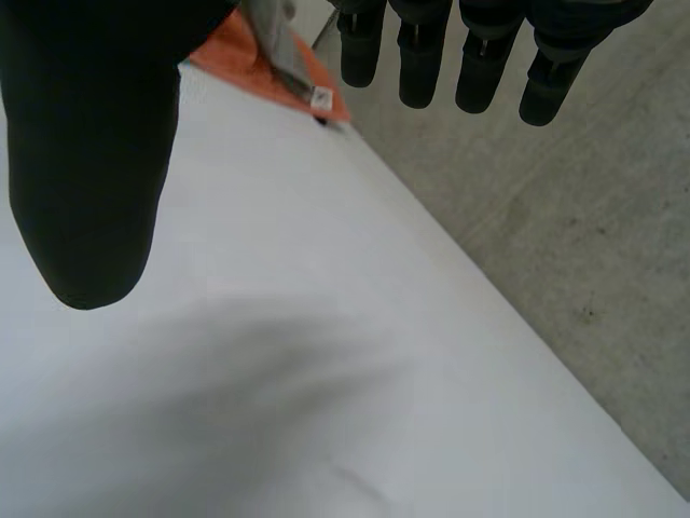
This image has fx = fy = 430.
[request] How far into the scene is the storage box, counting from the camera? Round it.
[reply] Not in this picture.
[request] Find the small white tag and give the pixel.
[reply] (320, 96)
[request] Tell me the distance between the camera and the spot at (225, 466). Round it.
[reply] Roughly 18 cm.
